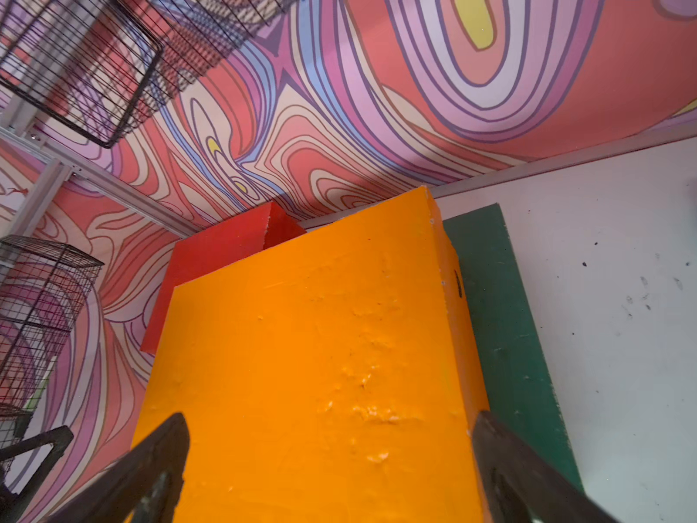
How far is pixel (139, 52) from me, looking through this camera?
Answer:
15.1 inches.
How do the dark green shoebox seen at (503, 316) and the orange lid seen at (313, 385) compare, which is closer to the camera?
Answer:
The orange lid.
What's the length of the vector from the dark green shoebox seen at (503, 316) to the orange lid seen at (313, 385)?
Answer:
7.2 inches.
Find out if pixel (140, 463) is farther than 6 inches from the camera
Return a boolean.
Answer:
False
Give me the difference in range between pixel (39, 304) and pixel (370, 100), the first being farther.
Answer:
4.3 inches.
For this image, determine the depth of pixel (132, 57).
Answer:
15.3 inches.
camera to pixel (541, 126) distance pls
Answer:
15.9 inches.
